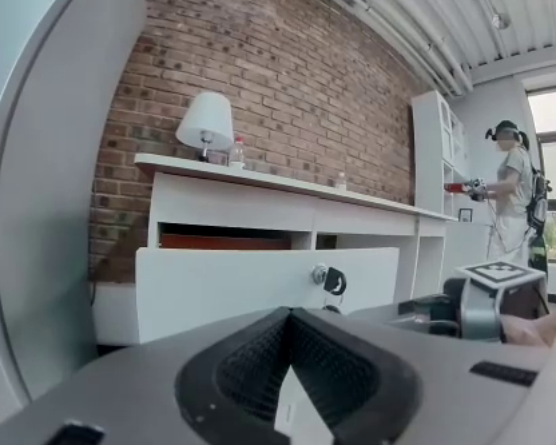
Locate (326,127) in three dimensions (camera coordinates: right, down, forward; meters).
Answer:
(0.290, -0.564, 1.105)

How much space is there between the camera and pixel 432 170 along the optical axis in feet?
4.48

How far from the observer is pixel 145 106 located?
0.67 meters

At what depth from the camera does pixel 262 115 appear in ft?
3.01

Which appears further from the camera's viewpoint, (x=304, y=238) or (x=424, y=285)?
(x=424, y=285)

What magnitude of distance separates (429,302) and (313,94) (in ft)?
4.02

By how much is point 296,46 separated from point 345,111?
519 millimetres

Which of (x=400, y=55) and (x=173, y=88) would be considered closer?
(x=173, y=88)

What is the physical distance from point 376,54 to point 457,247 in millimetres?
1729

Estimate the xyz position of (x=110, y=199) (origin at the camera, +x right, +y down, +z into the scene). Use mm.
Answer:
(-652, -80, 655)

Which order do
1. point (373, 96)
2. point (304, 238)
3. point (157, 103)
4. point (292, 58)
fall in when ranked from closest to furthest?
point (304, 238)
point (157, 103)
point (292, 58)
point (373, 96)

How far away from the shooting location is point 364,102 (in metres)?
1.25

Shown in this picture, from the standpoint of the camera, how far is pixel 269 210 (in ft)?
1.24

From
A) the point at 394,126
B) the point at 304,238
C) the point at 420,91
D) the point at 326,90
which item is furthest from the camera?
the point at 420,91

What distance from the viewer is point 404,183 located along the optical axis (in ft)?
5.04

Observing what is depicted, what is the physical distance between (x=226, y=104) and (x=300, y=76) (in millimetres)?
619

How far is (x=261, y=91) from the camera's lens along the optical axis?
902mm

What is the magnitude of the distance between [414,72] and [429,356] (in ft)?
9.19

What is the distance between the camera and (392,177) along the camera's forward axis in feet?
4.72

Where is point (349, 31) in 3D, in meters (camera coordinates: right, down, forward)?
(0.572, -1.531, 1.174)

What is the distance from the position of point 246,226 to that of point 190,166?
0.15 meters

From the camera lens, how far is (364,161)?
1.27 metres
